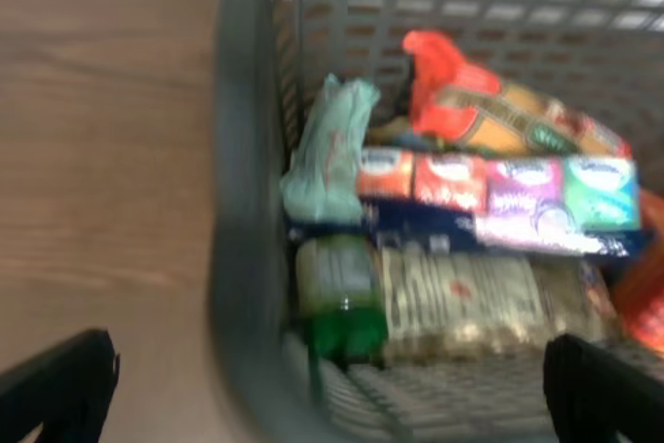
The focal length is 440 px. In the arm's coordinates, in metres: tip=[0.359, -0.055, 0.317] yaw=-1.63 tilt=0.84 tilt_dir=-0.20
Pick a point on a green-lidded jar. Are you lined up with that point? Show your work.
Green-lidded jar: pixel (336, 271)
Going straight down, the gripper lands at: (270, 365)
Error right in the image ~ 0.043 m
Error up in the image ~ 0.067 m
Image right, in the arm's axes = (cos(yaw), sin(yaw)) = (cos(-1.63), sin(-1.63)) = (-0.059, -0.998)
Image up, in the arm's axes = (-sin(yaw), cos(yaw)) = (0.998, -0.059)
Move = error right * image right + error up * image up = 0.043 * (-0.059, -0.998) + 0.067 * (0.998, -0.059) = (0.064, -0.047) m
Target = tip + move = (0.359, -0.055) + (0.064, -0.047) = (0.423, -0.102) m
Distance to move = sqrt(0.064**2 + (-0.047)**2) = 0.079 m
Lined up (within 0.02 m)? 0.079 >= 0.02, so no
